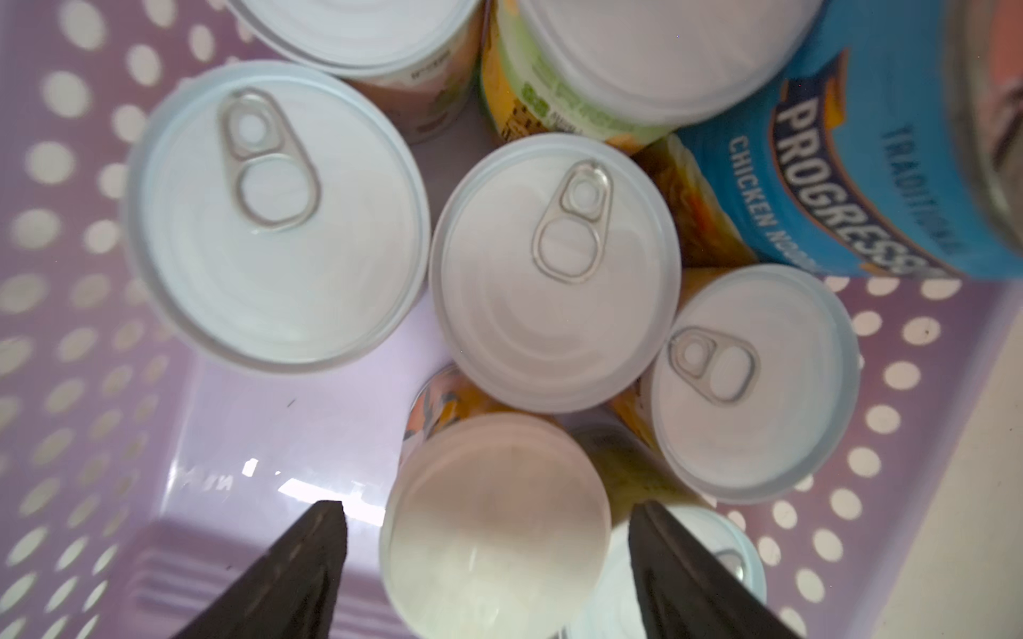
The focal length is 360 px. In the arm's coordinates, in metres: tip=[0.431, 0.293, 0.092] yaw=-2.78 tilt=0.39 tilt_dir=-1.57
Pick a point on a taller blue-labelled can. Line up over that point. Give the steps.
Taller blue-labelled can: pixel (861, 169)
Where the gripper would land: (497, 519)
Error right in the image ~ 0.073 m
Error up in the image ~ 0.082 m
Image right, in the arm's axes = (cos(yaw), sin(yaw)) = (cos(-2.78), sin(-2.78)) = (-0.935, -0.354)
Image up, in the arm's axes = (-sin(yaw), cos(yaw)) = (0.354, -0.935)
Move = error right * image right + error up * image up = 0.073 * (-0.935, -0.354) + 0.082 * (0.354, -0.935) = (-0.039, -0.103) m
Goal = tip + move = (0.431, 0.293) + (-0.039, -0.103) = (0.392, 0.190) m
Length of the move = sqrt((-0.039)**2 + (-0.103)**2) = 0.110 m
Lined up to begin with (within 0.02 m)? 0.110 >= 0.02, so no
